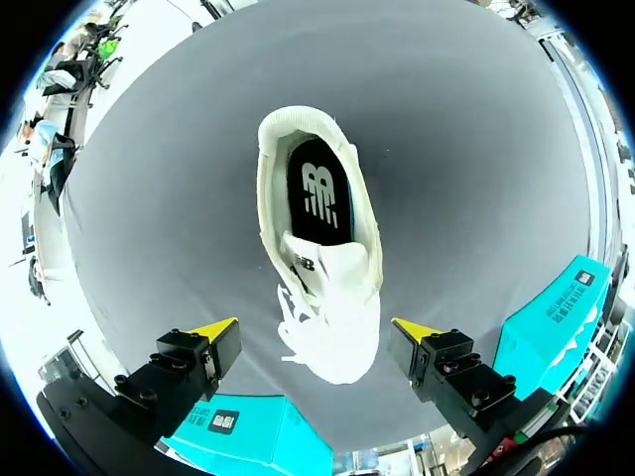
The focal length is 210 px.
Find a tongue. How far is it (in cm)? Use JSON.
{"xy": [327, 268], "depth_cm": 12.7}
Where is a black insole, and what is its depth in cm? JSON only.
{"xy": [320, 210], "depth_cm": 18.0}
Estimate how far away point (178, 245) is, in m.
0.244
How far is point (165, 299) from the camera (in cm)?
26.6
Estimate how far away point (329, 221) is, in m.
0.180
